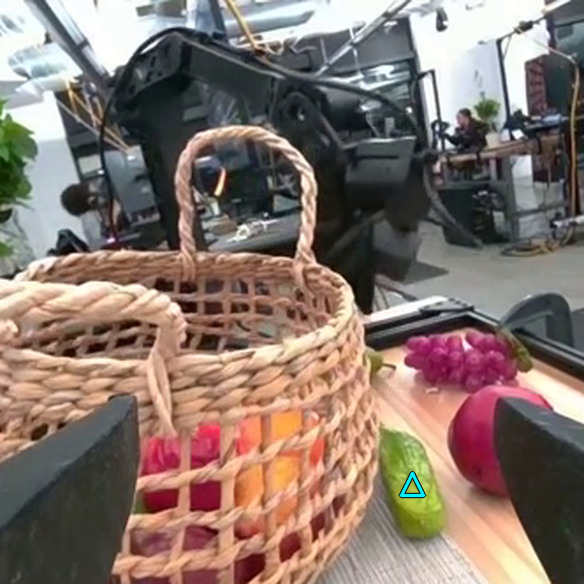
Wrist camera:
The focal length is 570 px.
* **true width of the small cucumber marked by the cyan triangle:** 3.8 cm
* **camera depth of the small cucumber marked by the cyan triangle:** 40.2 cm
